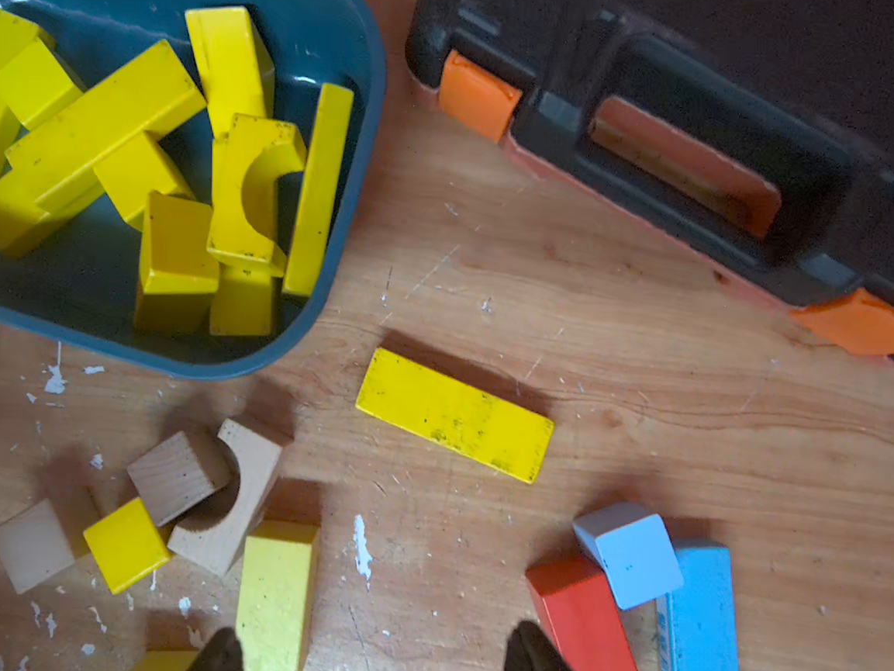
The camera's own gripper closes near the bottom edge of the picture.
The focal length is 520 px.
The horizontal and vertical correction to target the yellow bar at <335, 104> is 0.023 m left and 0.078 m up.
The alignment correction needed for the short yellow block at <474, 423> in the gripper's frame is 0.042 m right and 0.046 m down.
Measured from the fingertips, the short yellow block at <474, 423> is 0.156 m away.
